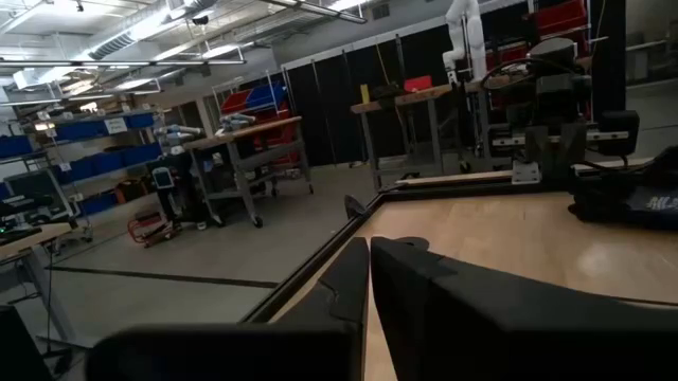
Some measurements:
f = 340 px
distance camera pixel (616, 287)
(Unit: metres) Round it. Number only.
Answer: 0.4
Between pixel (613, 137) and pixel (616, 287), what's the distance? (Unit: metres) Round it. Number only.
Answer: 0.2
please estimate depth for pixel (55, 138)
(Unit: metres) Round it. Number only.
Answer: 4.0
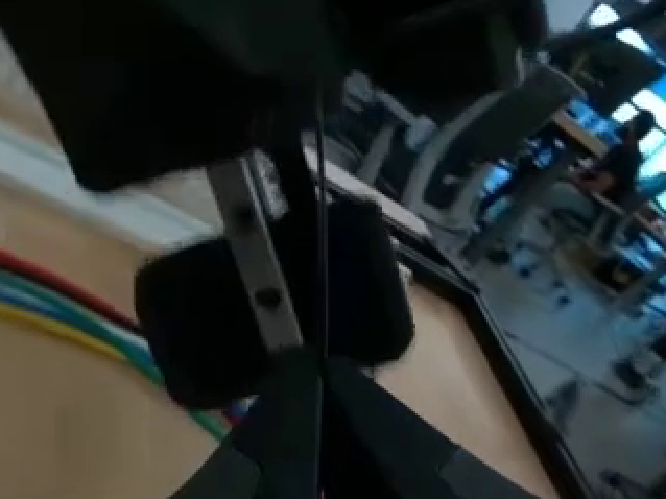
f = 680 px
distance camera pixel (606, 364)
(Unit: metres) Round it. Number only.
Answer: 4.2
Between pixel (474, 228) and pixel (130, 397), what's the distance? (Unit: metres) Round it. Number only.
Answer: 2.6
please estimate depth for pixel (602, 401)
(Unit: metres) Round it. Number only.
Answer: 3.9
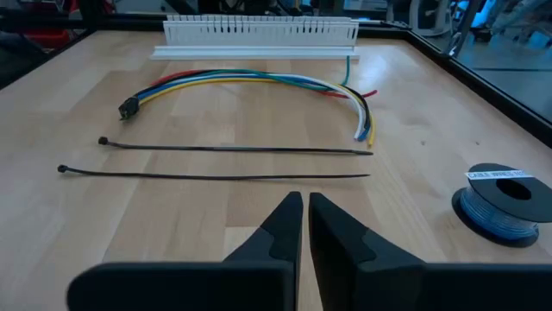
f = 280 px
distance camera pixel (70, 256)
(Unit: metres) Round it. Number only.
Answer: 0.2
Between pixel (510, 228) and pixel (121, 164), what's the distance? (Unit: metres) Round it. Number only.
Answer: 0.4
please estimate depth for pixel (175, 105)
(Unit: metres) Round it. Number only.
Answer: 0.4
